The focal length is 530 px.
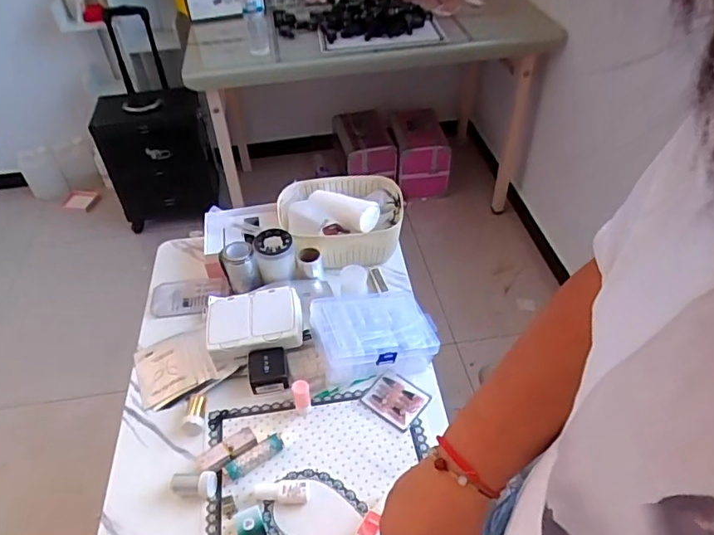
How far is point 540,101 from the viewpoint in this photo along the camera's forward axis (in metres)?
1.746

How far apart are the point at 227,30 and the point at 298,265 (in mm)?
1415

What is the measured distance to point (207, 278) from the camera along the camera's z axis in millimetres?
899

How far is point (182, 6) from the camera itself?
6.817ft

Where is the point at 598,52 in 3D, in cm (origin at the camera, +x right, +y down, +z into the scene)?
(70.6, -62.9, 160.1)

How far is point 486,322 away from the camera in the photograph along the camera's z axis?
70.90 inches

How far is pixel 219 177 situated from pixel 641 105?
66.45 inches

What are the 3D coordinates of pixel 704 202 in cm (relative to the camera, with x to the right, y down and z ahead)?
(16.8, -3.1, 26.4)

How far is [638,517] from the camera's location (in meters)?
0.222

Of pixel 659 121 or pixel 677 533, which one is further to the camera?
pixel 659 121

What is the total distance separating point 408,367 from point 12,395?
4.759ft

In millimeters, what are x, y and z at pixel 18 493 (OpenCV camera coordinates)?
(-1010, 674, 1530)

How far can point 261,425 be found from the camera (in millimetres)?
707

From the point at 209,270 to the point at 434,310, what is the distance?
1.085 meters

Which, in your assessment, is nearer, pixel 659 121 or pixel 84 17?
pixel 659 121

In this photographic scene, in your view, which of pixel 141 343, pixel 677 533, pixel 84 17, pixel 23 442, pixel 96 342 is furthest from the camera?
pixel 84 17

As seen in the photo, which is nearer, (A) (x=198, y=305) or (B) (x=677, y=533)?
(B) (x=677, y=533)

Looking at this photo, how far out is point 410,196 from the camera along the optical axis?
2160 mm

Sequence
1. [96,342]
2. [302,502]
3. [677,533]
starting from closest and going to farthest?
[677,533] < [302,502] < [96,342]

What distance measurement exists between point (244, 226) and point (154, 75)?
5.082 ft

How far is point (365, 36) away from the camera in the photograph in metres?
1.645

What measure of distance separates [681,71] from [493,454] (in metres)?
1.741

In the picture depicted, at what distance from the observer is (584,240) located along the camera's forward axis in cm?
196.4
